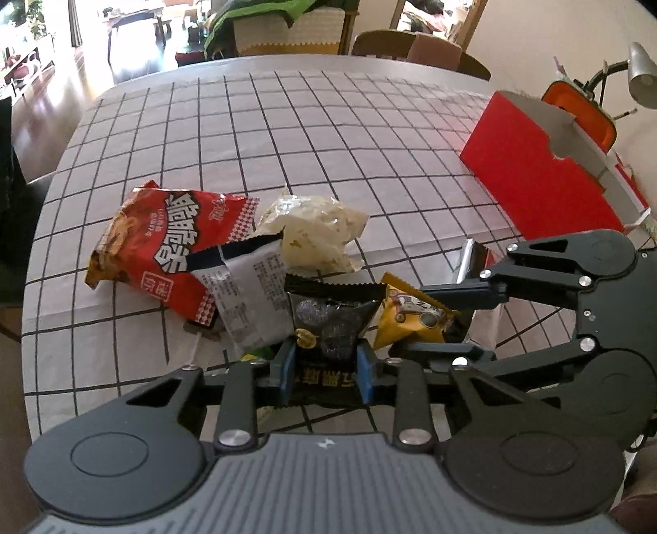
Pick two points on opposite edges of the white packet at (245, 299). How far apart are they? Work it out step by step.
Real size: about 6.2 cm
Edges: (232, 242), (256, 348)
Apparent size = sqrt((256 - 232)^2 + (348 - 242)^2) = 109 px
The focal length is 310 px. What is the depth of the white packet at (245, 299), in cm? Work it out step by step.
Distance from the camera = focal length * real size / apparent size = 310 * 6.2 / 109 = 17.6 cm
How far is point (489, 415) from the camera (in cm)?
6.2
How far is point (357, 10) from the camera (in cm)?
143.8
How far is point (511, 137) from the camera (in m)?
0.266
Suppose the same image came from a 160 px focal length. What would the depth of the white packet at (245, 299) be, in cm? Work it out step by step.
Distance from the camera = focal length * real size / apparent size = 160 * 6.2 / 109 = 9.1 cm
